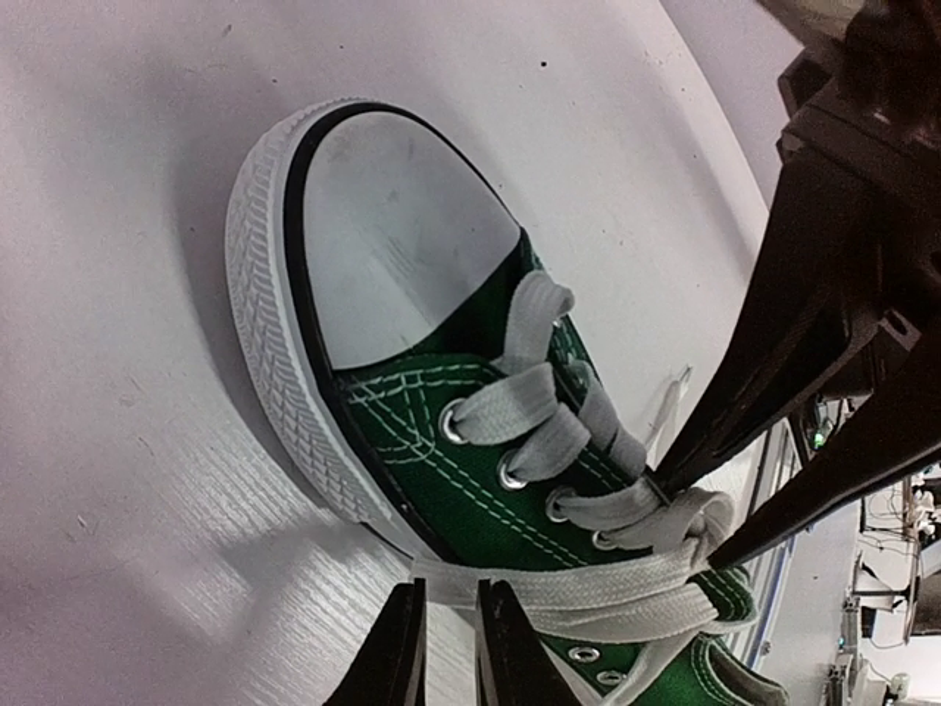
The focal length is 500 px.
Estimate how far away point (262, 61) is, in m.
0.13
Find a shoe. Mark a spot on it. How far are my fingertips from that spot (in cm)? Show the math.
Where the fingertips would meet: at (459, 596), depth ≈ 9.4 cm
Shoe: at (430, 389), depth ≈ 9.6 cm
Ahead = object depth − fingertip depth = 9.6 − 9.4 = 0.2 cm
Right of the fingertips ≈ -0.6 cm
Down from the fingertips ≈ -4.3 cm
Total distance = √(ahead² + right² + down²) = √(0.2² + (-0.6)² + (-4.3)²) = 4.3 cm
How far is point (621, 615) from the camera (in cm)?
9.3
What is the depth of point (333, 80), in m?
0.14
